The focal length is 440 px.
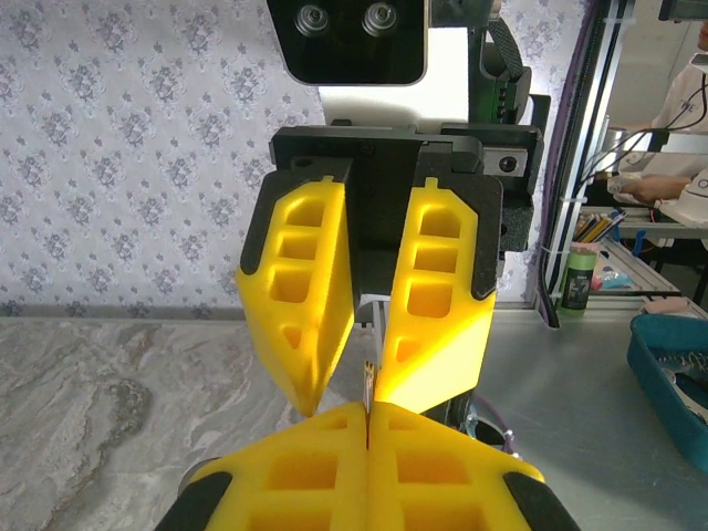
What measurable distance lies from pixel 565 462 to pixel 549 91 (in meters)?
0.492

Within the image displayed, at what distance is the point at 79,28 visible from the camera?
0.583 meters

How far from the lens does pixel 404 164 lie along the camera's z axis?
0.144 meters

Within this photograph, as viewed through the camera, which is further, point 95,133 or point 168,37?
point 95,133

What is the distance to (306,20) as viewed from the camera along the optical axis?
118 millimetres

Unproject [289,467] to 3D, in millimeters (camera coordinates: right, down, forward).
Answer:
(-12, 33, 72)

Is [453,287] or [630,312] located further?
[630,312]

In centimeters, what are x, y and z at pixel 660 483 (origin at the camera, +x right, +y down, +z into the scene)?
(32.2, 23.2, 45.8)

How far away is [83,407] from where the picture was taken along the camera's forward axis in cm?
53.8

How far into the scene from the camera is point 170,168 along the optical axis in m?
0.672

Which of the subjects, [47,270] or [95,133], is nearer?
[95,133]

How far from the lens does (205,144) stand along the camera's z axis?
65.6 centimetres

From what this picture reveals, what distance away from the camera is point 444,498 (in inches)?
2.30

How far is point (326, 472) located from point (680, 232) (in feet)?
4.118

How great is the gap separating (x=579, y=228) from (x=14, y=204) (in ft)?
3.036

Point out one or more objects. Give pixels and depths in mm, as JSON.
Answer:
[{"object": "teal bin", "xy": [675, 365], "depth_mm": 604}]

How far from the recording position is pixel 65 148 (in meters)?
0.656

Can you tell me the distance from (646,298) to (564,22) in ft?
1.688
